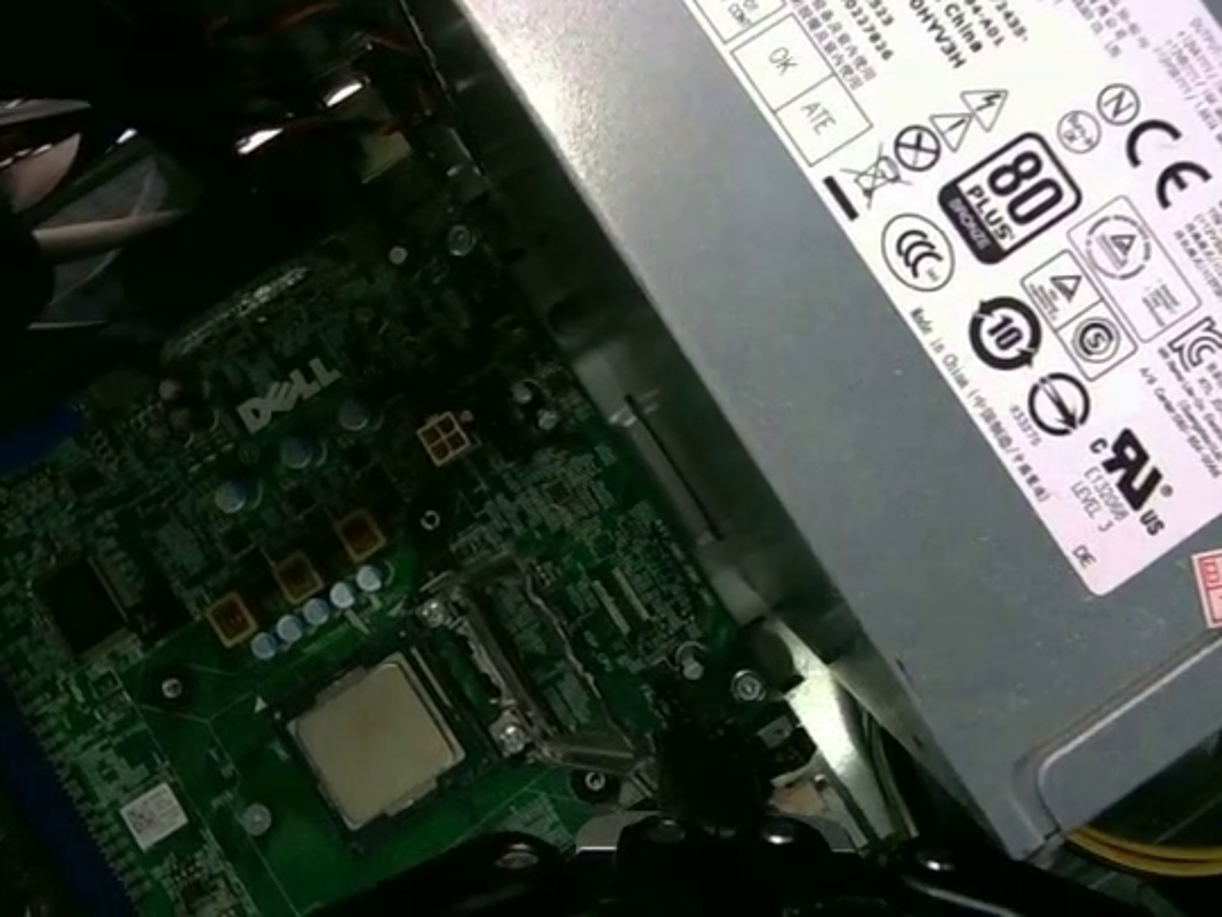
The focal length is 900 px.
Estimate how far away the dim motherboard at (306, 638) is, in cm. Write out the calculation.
Actual span ≈ 16.0 cm
Opposite edges: (64, 788), (620, 445)
Span in the image = √((620 − 64)² + (788 − 445)²) = 653 px
Distance from the camera = focal length × actual span ÷ span in the image = 900 × 16.0 ÷ 653 = 22.1 cm
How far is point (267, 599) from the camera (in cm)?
21.9
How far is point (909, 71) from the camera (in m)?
0.086
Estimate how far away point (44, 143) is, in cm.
13.4
